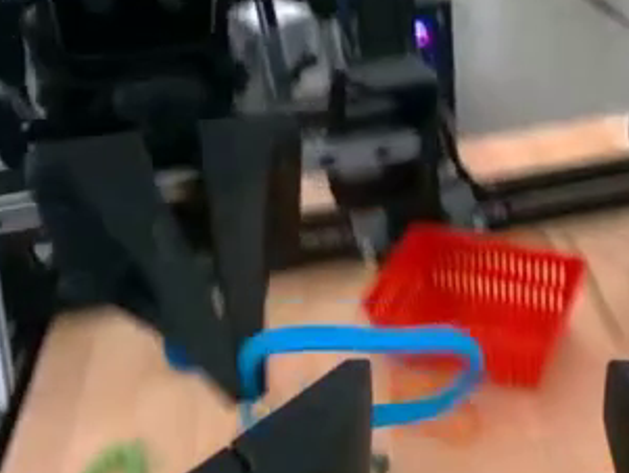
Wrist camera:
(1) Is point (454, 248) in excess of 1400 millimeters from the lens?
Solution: Nope
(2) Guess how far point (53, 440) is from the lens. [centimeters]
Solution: 54.5 centimeters
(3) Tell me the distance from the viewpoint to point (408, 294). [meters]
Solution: 0.560 meters
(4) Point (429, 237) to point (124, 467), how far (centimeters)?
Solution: 29.4 centimeters
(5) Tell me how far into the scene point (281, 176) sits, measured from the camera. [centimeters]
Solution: 21.5 centimeters
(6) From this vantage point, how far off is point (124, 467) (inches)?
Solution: 19.9 inches
